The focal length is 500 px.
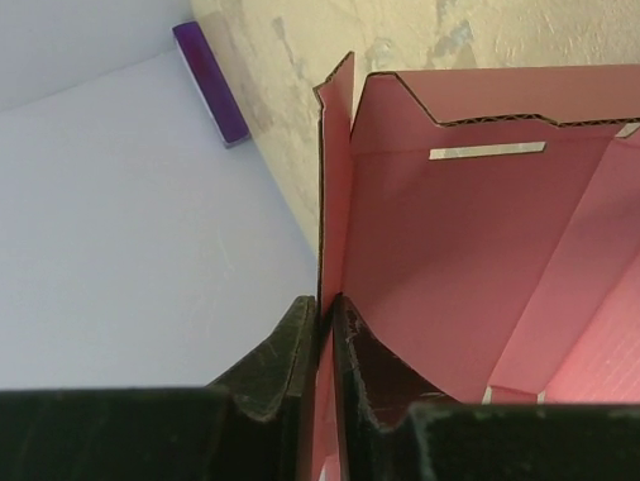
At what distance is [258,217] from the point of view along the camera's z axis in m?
0.79

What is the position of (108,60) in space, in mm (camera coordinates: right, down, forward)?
(-322, -274, 760)

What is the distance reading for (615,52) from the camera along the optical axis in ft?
0.49

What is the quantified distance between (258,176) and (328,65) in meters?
0.45

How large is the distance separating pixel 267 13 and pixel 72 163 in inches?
18.76

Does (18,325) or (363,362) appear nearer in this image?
(363,362)

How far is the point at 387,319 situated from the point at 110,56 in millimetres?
740

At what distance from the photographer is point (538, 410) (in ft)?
0.11

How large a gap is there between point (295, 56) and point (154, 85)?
46.1cm

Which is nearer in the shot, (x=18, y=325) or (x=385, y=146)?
(x=385, y=146)

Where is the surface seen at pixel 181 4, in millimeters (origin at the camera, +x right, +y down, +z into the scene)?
(-199, -339, 719)

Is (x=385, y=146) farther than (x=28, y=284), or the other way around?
(x=28, y=284)

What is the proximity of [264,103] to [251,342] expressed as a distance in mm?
360

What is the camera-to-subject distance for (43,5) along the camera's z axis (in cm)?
61.2

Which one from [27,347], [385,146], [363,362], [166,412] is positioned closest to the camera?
[166,412]

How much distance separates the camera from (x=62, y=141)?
0.77 metres

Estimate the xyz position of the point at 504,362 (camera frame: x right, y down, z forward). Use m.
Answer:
(0.078, 0.052, 0.208)

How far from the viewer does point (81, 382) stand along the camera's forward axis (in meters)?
0.72

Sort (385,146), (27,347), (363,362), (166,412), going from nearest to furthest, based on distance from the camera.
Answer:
1. (166,412)
2. (363,362)
3. (385,146)
4. (27,347)

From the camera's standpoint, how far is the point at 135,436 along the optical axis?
0.03 m

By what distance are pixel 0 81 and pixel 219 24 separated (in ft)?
1.08

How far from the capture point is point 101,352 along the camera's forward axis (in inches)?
28.68

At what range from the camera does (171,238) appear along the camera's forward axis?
0.77 meters
